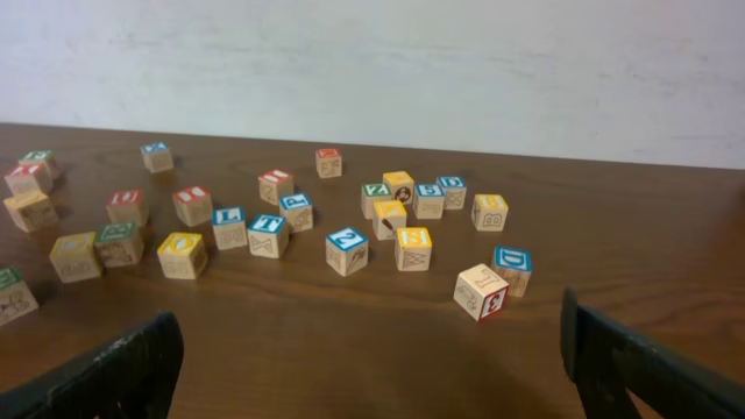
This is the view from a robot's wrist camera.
Prompt: Which way should the gripper drift, right or left, to bump into the yellow-faced cube located at (490, 204)?
Response: Right

Prompt: Were the photo printed and hung upside down on a wall, which of the yellow-faced cube located at (490, 204) or the wooden cube located at (480, 296) would be seen nearer the ceiling?
Response: The wooden cube

